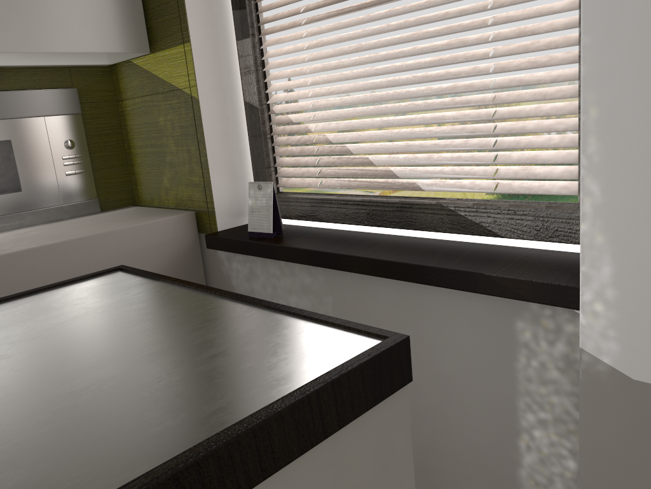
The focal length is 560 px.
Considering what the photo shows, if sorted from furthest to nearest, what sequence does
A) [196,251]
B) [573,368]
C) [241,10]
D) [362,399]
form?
[196,251] > [241,10] > [573,368] > [362,399]

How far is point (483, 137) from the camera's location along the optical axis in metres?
10.4

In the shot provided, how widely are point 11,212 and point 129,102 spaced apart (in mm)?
584

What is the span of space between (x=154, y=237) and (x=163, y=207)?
31cm

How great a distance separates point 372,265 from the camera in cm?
139

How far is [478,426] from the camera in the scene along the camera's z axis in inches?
53.2

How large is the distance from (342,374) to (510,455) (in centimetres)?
95

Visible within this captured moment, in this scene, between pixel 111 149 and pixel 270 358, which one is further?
pixel 111 149

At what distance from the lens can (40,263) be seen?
5.31 feet

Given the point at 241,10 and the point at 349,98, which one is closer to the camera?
the point at 349,98

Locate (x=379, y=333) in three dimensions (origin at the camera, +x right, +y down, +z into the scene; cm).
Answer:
(6, 10, 62)

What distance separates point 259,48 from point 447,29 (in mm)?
714

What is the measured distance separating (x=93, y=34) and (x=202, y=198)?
62 cm

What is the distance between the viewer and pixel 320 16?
1.65 m

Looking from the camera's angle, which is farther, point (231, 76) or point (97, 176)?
point (97, 176)

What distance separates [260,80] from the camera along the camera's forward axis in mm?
1861

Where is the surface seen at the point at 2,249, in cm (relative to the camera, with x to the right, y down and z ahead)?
(-92, 2, 161)

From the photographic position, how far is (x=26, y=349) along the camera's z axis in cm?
69

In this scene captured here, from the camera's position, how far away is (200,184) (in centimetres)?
194

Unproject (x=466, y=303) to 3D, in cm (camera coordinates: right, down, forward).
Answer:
(32, 13, 129)

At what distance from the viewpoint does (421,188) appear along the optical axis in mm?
1532

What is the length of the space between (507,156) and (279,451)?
107 centimetres

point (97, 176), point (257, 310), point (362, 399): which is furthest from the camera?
point (97, 176)
